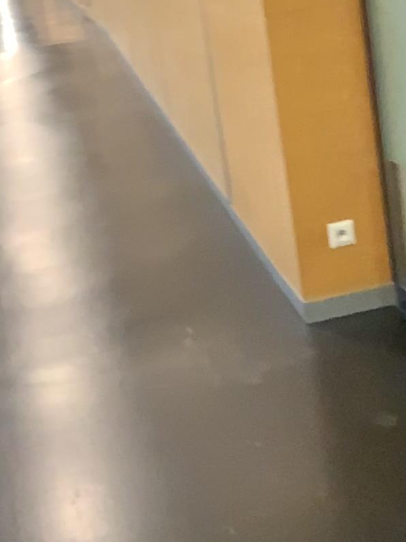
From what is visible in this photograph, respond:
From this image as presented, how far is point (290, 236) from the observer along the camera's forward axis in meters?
3.70

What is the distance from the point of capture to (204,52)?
454 centimetres

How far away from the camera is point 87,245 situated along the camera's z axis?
187 inches

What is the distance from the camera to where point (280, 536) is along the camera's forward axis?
2547mm

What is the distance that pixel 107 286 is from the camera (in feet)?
14.1

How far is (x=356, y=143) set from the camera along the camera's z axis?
141 inches

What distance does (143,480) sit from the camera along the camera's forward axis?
2883mm

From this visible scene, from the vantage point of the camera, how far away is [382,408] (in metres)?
3.07
